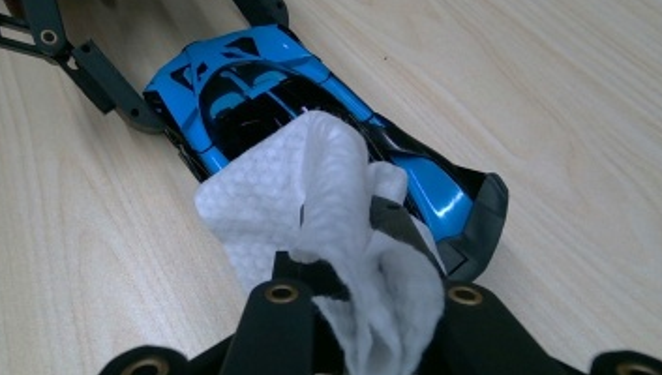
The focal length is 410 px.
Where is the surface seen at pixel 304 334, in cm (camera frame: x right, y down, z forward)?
(-0.4, 2.2, 5.9)

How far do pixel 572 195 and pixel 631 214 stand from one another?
2.0 cm

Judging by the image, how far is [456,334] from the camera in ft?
0.203

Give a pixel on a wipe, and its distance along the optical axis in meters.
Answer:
(325, 207), 0.080 meters

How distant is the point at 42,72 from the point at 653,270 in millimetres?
271

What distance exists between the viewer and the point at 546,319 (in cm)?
13.4

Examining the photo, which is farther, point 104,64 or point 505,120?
point 505,120

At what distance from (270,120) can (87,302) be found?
9.0 cm

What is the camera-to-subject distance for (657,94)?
0.186 metres

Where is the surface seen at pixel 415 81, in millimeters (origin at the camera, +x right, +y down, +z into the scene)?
(38, -48, 190)

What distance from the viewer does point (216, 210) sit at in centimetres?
9.2

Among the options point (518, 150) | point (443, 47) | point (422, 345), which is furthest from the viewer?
point (443, 47)

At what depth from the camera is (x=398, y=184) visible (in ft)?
0.327

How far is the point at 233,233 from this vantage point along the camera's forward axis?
9.3cm

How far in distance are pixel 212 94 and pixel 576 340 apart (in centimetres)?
15.0

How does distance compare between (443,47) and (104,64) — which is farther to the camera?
(443,47)

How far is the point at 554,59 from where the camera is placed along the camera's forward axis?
7.78 inches

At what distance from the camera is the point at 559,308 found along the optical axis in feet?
0.447
